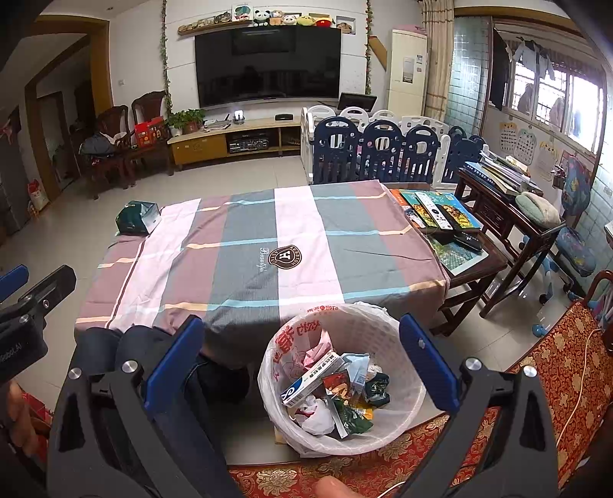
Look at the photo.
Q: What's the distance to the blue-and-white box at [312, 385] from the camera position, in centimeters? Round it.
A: Roughly 37 cm
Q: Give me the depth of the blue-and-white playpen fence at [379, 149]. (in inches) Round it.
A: Roughly 67 in
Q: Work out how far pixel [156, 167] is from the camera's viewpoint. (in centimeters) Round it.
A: Roughly 247 cm
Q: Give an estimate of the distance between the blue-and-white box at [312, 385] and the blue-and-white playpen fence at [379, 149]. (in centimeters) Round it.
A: Roughly 177 cm
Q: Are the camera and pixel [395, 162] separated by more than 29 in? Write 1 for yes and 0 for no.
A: 1
